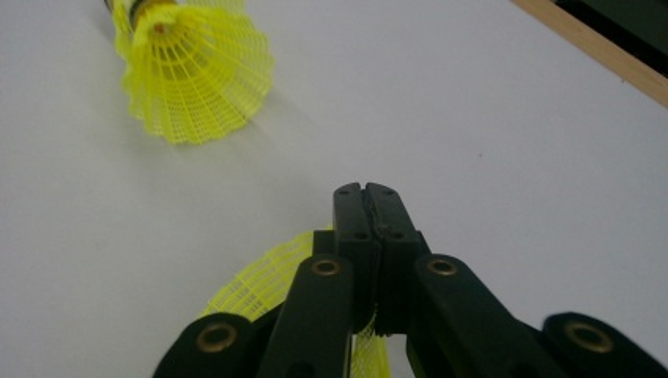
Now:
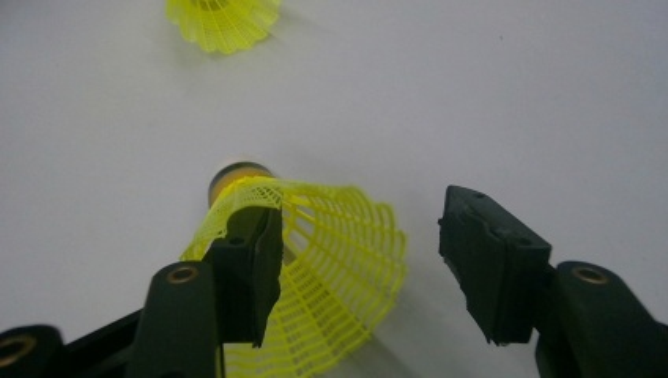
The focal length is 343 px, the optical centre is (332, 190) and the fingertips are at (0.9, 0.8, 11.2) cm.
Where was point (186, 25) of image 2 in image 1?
[149, 111]
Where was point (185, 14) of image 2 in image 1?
[147, 94]
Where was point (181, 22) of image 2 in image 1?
[145, 109]
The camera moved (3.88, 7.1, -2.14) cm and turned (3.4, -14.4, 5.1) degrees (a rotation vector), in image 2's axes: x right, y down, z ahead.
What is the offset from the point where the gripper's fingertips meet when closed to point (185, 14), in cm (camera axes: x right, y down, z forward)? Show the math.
Same point in image 1: (147, 94)
Lens distortion: small
Corrected for the turn = (147, 94) rotated by (-3.4, 14.4, -5.1) degrees = (242, 135)
Shift in y = 135 − 14 = 121 px
Pixels from centre = 135 − 190 = -55 px
Depth = (focal length × move down − pixels from centre × move ahead) / shift = (343 × 7.1 − (-55) × (-2.14)) / 121 = (2435.3 − 117.7) / 121 = 2317.6 / 121 = 19.2 cm
Right of the camera = (x − centre x) × depth / focal length = (185 − 332) × 19.2 / 343 = -8.2 cm
Down from the camera = (y − centre y) × depth / focal length = (14 − 190) × 19.2 / 343 = -9.9 cm
Offset = (right, down, depth) − fingertips = (-8.2, -9.9, 19.2) − (0.9, 0.8, 11.2) = (-9.1, -10.7, 8.0) cm
Between the fingers? no
